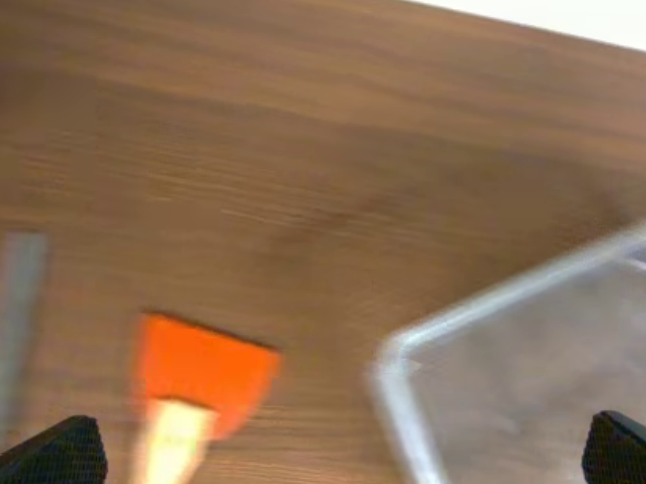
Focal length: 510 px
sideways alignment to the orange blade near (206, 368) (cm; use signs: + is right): -10.0
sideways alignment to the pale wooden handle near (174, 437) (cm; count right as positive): -11.4
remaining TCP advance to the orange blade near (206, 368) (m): 0.218
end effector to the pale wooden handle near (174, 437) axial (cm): 18.0
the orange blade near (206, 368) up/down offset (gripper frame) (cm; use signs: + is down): 15.4
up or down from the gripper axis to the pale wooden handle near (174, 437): down
